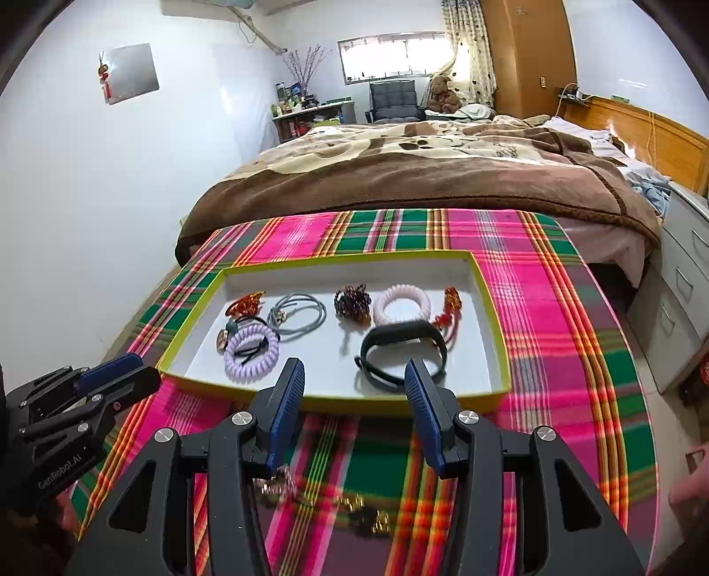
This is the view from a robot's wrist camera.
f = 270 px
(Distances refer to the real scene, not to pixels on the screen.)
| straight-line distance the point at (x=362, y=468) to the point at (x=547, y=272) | 10.7 inches |
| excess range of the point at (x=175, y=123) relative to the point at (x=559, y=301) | 39.0 inches |
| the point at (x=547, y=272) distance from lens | 9.8 inches |
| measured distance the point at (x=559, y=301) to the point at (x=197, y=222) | 38.2 inches |
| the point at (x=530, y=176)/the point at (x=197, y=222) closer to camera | the point at (x=530, y=176) |
